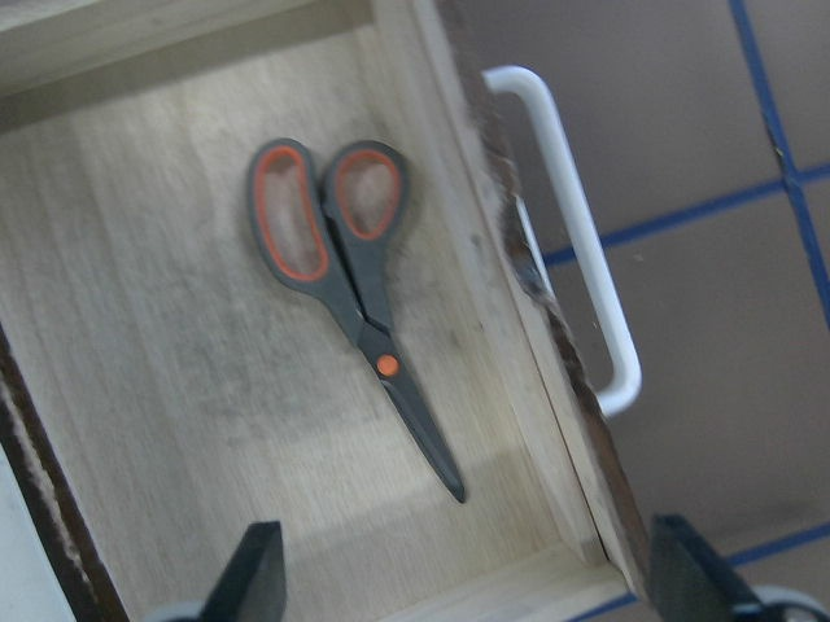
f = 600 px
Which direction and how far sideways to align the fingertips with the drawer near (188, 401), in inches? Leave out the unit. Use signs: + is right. -4.8
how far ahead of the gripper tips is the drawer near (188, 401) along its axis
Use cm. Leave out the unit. 12.7
